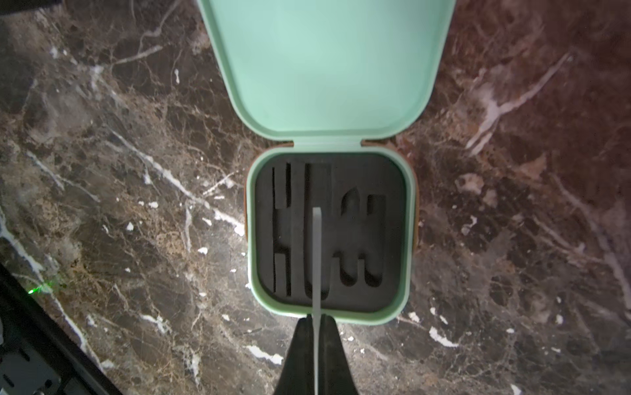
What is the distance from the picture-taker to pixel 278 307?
154 millimetres

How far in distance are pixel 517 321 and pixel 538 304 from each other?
0.016 meters

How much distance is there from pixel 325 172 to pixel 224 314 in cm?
13.6

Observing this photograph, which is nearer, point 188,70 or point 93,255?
point 188,70

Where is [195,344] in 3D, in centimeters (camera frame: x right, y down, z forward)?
(-9.9, 11.2, 18.7)

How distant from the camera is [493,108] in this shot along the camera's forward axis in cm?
13.6

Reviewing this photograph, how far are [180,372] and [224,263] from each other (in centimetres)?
10.5

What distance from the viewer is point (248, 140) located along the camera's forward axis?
162 millimetres

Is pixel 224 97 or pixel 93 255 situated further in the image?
pixel 93 255

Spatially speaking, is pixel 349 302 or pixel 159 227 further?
pixel 159 227

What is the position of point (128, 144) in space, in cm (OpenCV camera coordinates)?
(-14.9, -4.4, 17.8)

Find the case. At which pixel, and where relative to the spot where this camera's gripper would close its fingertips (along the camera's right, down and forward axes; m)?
(250, 239), offset (-0.042, -0.027, 0.055)

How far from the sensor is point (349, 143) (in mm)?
135

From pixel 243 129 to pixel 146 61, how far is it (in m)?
0.092

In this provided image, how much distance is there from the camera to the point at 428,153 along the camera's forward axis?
0.144 meters

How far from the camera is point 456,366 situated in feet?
0.510

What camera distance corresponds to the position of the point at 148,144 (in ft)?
0.576

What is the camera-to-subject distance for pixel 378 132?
0.424ft
